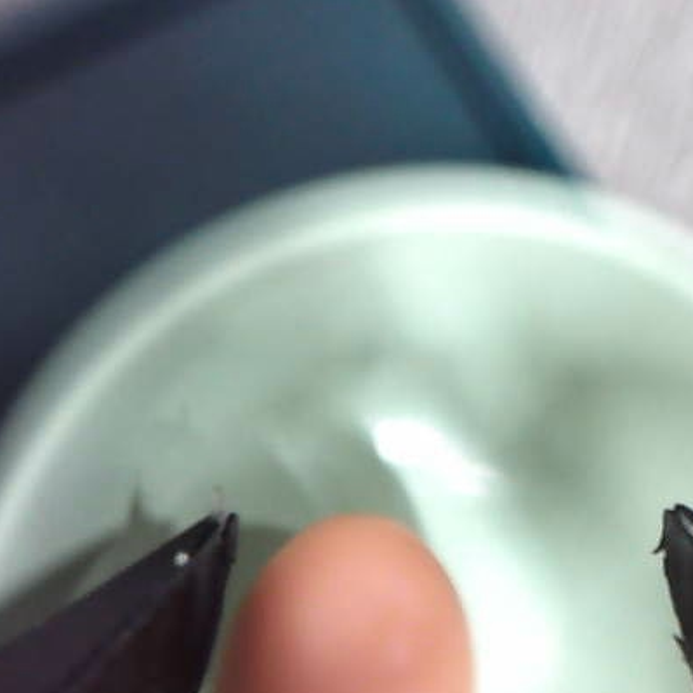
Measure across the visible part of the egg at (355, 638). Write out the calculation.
Actual size: about 3.6 cm
Endpoints: (230, 638), (468, 638)
Size in pixels = 468 - 230 = 238 px
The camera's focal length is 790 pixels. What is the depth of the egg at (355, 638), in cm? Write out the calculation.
Depth = focal length * actual size / size in pixels = 790 * 3.6 / 238 = 11.9 cm
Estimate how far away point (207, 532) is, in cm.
11.6
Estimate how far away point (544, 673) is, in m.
0.160
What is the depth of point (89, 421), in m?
0.113
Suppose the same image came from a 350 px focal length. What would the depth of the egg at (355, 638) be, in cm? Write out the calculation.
Depth = focal length * actual size / size in pixels = 350 * 3.6 / 238 = 5.3 cm
